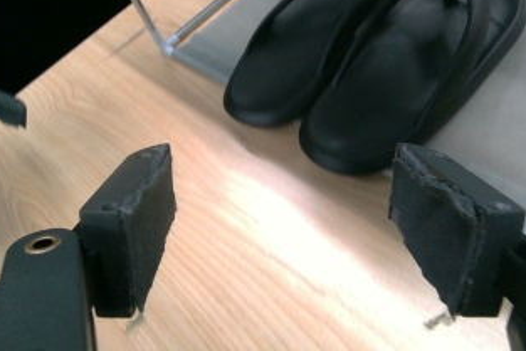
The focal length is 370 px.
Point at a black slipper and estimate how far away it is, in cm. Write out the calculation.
Position in the image: (437, 36)
Edges: (362, 28), (457, 108)
Span in the image = √((457 - 362)² + (108 - 28)²) = 124 px
Actual span ≈ 10.7 cm
Distance from the camera = focal length · actual span / span in the image = 370 · 10.7 / 124 = 31.9 cm
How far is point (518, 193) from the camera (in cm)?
25.6
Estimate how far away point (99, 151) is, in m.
0.388
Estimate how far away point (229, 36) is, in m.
0.439
